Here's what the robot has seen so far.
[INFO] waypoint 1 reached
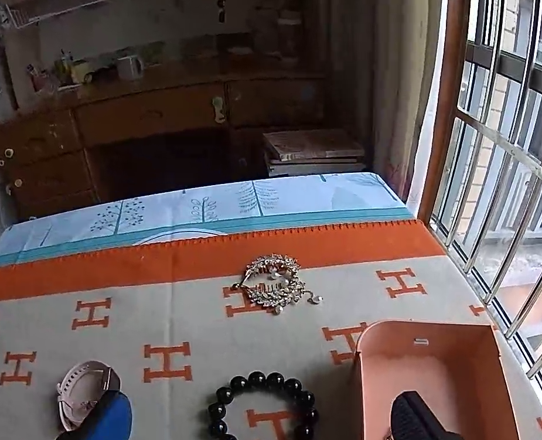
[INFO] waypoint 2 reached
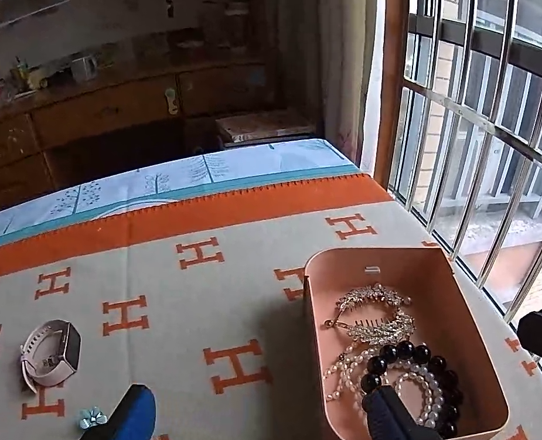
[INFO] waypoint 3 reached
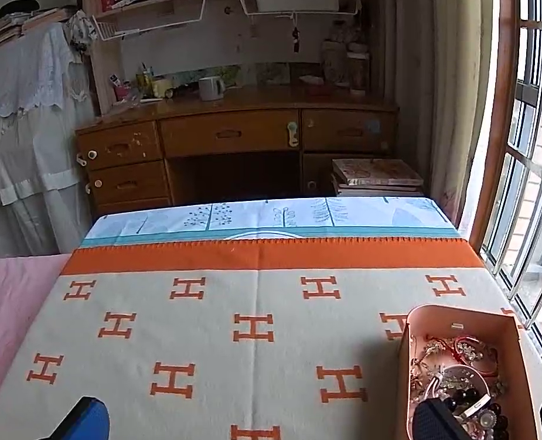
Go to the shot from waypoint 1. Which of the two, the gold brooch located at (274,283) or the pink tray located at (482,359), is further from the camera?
gold brooch

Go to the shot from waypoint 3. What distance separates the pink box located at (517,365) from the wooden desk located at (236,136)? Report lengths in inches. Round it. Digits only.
44

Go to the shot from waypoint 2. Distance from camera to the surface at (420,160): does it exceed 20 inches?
yes

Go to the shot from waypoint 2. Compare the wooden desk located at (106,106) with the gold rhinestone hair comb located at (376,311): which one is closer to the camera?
gold rhinestone hair comb

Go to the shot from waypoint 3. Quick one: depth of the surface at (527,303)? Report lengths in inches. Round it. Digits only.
32

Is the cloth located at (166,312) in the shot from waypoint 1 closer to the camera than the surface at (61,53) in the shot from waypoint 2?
yes

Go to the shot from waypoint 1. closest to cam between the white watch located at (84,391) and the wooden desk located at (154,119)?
white watch

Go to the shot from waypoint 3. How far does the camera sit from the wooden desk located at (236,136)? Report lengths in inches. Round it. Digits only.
49

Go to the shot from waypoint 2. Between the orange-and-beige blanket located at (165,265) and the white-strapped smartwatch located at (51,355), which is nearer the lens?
white-strapped smartwatch

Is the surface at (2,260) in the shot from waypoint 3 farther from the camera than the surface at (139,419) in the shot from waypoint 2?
yes

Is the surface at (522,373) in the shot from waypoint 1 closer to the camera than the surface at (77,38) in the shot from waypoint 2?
yes

